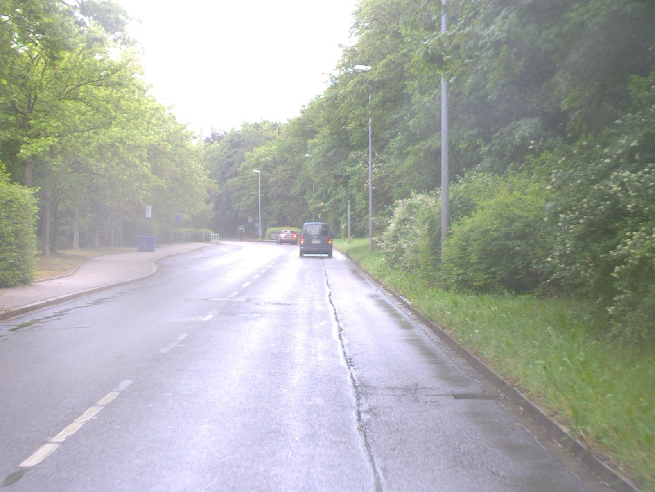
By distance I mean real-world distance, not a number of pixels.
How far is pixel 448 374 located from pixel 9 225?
18592 millimetres

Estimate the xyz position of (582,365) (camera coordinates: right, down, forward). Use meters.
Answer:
(2.20, 1.02, 12.14)

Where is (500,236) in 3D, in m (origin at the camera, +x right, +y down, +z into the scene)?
(2.76, -0.15, 22.36)

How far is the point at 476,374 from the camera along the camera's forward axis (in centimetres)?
1490

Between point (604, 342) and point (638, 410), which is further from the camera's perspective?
point (604, 342)

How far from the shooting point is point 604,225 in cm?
1364

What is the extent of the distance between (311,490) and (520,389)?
4.93 m

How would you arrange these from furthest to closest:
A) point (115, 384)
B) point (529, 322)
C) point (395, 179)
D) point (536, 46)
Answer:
point (395, 179) → point (529, 322) → point (536, 46) → point (115, 384)

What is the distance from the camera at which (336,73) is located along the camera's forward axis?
251ft

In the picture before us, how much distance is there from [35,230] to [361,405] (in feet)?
77.4

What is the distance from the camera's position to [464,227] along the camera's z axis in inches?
1066

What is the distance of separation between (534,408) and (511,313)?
19.9ft

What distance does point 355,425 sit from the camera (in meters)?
10.9

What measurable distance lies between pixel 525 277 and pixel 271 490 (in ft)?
47.3

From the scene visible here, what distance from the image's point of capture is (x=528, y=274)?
22.4 m

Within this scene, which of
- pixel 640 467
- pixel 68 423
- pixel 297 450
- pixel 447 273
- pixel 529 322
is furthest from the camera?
pixel 447 273

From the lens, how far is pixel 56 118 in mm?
46948

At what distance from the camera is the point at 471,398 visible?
1280 centimetres

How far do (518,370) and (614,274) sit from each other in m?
1.45

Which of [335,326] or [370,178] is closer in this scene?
[335,326]

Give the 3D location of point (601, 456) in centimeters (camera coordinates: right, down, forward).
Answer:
(175, 133, 896)

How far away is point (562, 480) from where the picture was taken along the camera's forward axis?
28.5ft
